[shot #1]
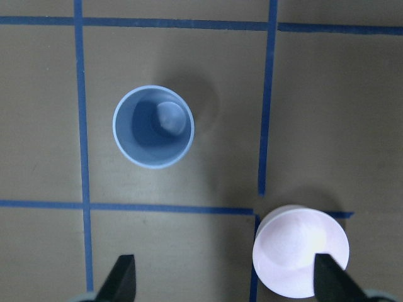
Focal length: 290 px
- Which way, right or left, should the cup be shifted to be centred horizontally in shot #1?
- left
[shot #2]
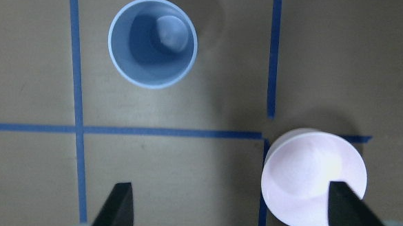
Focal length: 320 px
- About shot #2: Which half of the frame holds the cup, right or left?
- right
